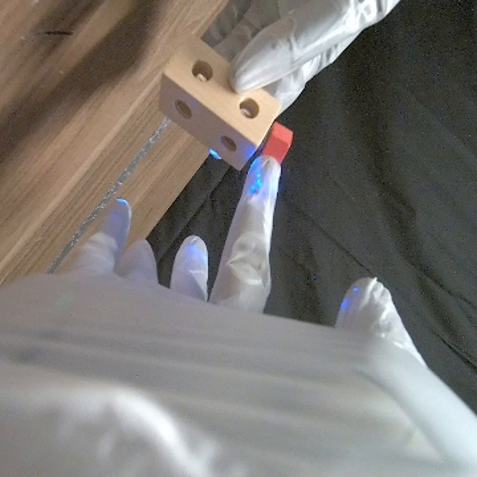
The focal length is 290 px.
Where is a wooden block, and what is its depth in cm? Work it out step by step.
Pixel: (227, 118)
Opposite edges: (167, 65), (262, 139)
Size in the image = sqrt((262 - 167)**2 + (139 - 65)**2) = 120 px
Physical size ~ 5.3 cm
Depth = focal length * physical size / size in the image = 290 * 5.3 / 120 = 12.8 cm
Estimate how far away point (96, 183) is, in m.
0.332
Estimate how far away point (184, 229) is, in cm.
63.8
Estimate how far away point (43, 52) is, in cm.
18.9
